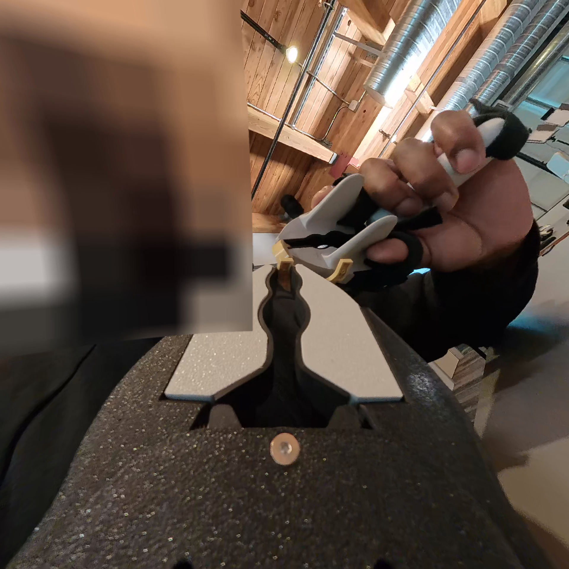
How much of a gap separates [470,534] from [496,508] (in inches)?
0.44

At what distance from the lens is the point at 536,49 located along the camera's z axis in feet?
13.162

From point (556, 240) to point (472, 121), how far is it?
184.7cm

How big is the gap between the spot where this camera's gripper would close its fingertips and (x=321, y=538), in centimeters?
11.7

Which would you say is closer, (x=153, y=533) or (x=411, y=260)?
(x=153, y=533)

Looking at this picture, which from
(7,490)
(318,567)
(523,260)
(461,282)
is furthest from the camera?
(461,282)

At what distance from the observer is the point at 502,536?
41 millimetres

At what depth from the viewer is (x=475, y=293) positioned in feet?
0.709

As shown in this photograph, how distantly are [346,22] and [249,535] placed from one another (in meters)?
3.749

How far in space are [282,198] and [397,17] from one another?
2.346 metres

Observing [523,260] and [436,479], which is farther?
[523,260]

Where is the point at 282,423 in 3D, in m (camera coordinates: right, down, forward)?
(-0.002, 0.118, 0.203)

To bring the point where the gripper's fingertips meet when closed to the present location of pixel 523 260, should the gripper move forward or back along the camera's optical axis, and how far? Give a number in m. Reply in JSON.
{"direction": "forward", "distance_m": 0.038}

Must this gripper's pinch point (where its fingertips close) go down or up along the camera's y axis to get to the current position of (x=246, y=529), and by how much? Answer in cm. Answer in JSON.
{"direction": "down", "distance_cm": 5.0}

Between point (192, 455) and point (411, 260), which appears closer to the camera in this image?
point (192, 455)

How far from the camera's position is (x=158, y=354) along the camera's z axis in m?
0.075

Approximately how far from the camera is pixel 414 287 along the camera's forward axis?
0.323 metres

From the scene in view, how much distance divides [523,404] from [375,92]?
3.094 metres

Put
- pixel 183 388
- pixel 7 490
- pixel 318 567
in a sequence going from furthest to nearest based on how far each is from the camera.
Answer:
pixel 7 490 > pixel 183 388 > pixel 318 567

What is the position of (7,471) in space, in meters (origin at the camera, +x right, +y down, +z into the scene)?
(-0.178, 0.120, 0.153)

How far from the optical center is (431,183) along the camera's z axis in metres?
0.147

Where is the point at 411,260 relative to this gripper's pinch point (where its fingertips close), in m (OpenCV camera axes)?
(0.088, -0.007, 0.021)

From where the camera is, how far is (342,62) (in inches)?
109.67

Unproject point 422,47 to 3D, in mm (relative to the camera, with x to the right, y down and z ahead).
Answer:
(1271, -2190, 2203)

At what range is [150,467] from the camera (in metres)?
0.046

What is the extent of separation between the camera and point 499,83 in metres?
3.781

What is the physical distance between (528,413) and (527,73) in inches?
268.03
